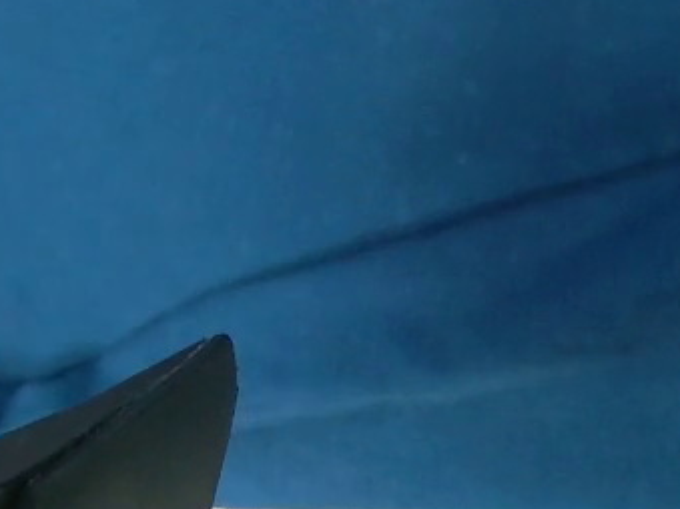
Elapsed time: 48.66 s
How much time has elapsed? 48.66 s
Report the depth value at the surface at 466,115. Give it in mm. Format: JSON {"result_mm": 159}
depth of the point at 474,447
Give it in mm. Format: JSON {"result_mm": 202}
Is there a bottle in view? No, there's no bottle in view.
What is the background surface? It's a blue, cloth-like surface with creases in it.
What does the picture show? A close-up of creased blue fabric, with a dark, pointed gripper finger reaching in from the lower left.
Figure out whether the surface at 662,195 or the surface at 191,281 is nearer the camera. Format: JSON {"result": "surface at 662,195"}
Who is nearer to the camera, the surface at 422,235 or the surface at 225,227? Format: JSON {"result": "surface at 422,235"}
